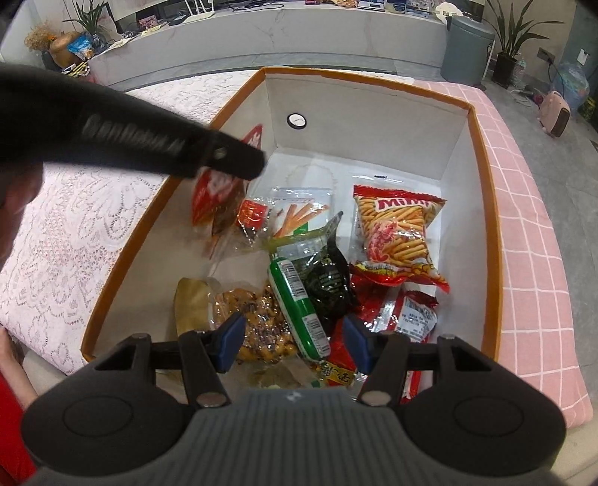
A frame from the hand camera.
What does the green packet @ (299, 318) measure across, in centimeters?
2.2 centimeters
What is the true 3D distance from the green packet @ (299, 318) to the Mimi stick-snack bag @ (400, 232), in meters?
0.096 meters
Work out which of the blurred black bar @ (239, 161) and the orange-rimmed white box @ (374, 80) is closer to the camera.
The blurred black bar
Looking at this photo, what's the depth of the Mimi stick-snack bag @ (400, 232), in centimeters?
19.5 centimeters
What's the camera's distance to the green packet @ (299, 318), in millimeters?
197 millimeters
